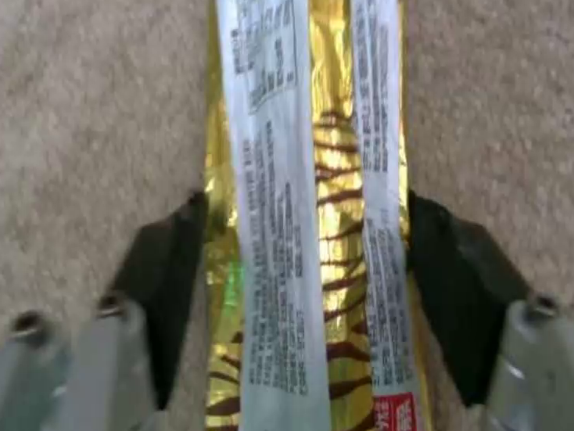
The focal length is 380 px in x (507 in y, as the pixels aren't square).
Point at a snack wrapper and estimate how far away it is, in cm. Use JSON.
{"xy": [317, 378], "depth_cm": 10.5}
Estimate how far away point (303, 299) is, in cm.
10.6
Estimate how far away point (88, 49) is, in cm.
15.7
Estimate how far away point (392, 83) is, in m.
0.114
